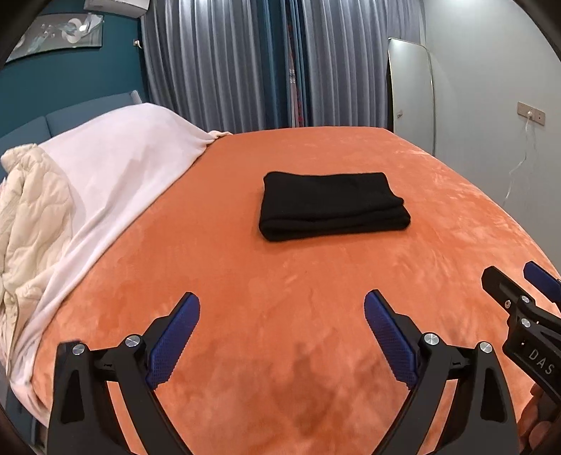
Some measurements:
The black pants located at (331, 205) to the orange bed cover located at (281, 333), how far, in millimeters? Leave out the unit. 259
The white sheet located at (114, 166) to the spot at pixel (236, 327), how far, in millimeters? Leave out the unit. 651
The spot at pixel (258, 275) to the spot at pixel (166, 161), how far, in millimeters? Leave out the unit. 699
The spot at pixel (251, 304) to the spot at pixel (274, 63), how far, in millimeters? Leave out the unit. 1992
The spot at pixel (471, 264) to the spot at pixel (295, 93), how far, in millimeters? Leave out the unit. 1894
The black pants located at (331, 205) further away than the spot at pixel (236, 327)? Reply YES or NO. YES
